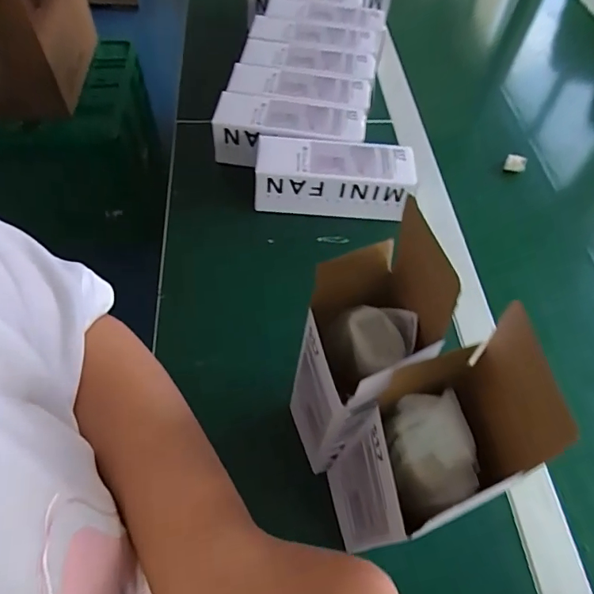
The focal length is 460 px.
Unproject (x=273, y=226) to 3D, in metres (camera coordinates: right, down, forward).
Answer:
(-0.028, -0.085, 0.555)

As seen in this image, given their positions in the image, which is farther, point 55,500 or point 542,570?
point 542,570

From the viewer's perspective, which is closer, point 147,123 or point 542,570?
point 542,570

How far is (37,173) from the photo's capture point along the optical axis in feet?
4.32

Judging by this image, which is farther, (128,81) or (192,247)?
(128,81)

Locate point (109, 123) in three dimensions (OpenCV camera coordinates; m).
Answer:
(-0.498, -0.460, 1.228)

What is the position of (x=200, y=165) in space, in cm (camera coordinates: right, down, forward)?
(-13.1, -18.0, 63.1)

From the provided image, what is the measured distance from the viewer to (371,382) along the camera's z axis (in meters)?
0.22

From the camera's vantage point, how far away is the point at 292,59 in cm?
61.1

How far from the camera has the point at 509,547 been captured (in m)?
0.36

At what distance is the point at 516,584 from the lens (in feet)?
1.14

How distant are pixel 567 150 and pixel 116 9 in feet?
6.63

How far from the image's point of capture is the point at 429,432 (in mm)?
228

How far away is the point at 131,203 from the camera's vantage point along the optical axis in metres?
1.42

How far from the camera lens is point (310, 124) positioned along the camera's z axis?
0.53m

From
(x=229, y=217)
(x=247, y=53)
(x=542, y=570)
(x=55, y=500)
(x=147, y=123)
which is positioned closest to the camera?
(x=55, y=500)

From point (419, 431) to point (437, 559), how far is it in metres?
0.20

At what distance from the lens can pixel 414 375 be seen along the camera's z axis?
23.1 cm

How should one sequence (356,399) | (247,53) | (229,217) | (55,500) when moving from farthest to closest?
(247,53) → (229,217) → (356,399) → (55,500)

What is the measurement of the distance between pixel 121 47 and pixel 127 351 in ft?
4.23

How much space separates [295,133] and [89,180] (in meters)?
1.04

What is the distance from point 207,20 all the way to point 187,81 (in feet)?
0.38

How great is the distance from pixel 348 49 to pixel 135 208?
3.252 ft
